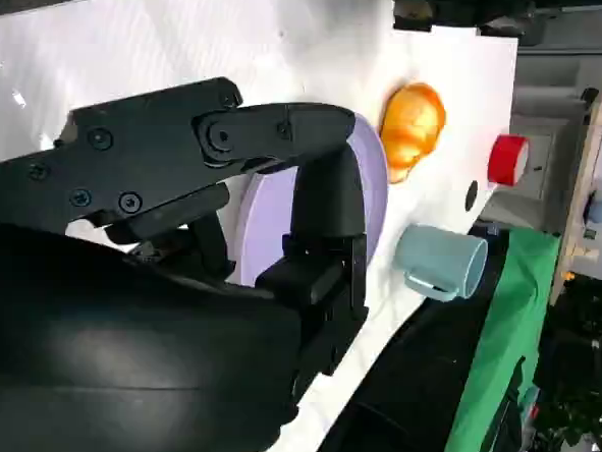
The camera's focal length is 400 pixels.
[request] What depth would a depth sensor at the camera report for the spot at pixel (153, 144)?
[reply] Around 75 mm
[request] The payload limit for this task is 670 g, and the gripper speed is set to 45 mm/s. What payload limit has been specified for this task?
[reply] 670 g
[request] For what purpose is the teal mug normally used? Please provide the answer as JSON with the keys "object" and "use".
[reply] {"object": "teal mug", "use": "holding beverages for drinking"}
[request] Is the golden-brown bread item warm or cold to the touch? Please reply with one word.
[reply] Indeterminable
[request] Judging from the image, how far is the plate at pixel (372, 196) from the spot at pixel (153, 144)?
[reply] Around 335 mm
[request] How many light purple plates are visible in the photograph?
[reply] One plate
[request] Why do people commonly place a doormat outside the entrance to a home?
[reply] A doormat allows people to wipe dirt and moisture from their shoes before entering.
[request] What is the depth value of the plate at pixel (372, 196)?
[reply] Around 395 mm
